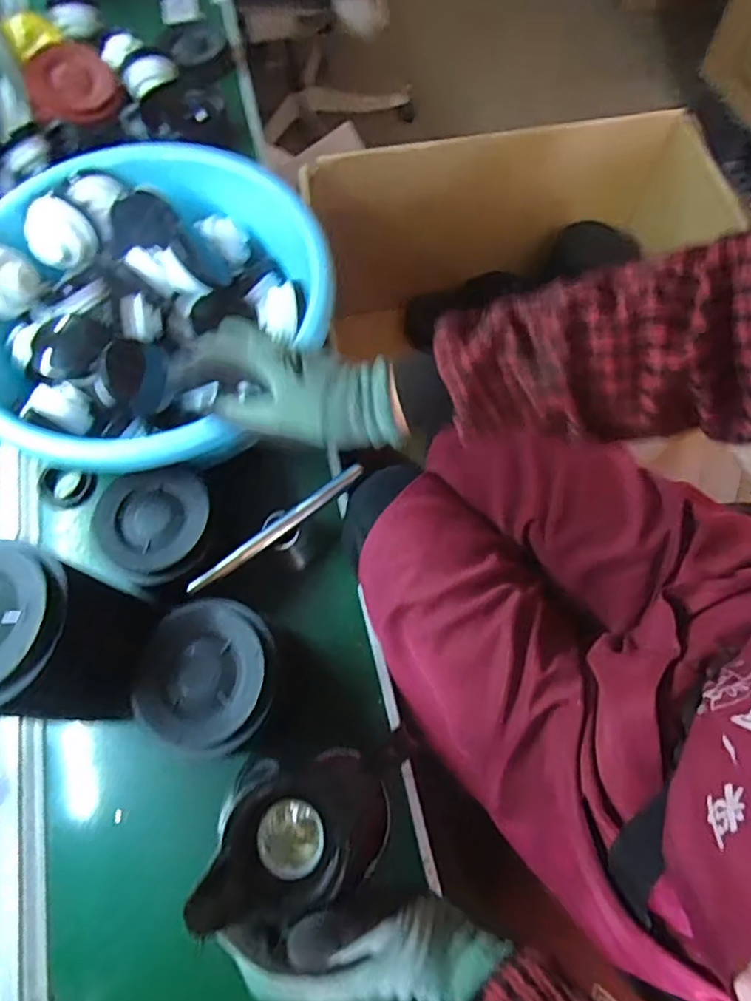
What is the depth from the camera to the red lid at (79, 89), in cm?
71.1
